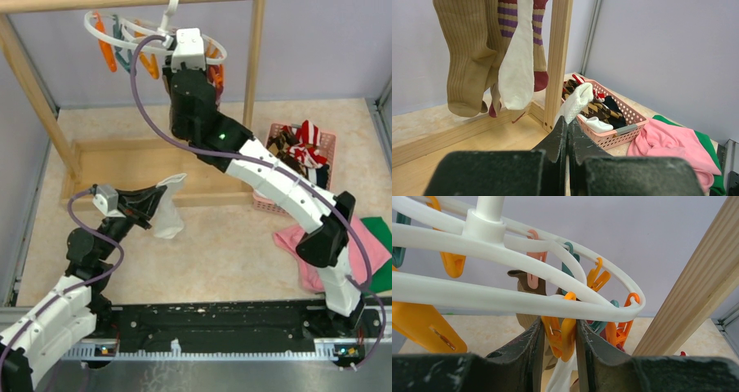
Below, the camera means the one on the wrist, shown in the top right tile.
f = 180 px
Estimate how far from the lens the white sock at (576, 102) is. ~0.14 metres
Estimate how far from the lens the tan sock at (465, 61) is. ~0.32 metres
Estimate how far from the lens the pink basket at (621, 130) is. ~0.46 metres
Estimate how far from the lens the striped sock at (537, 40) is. ~0.32 metres
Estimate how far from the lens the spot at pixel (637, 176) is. ~0.03 metres
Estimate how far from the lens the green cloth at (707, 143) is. ~0.58 metres
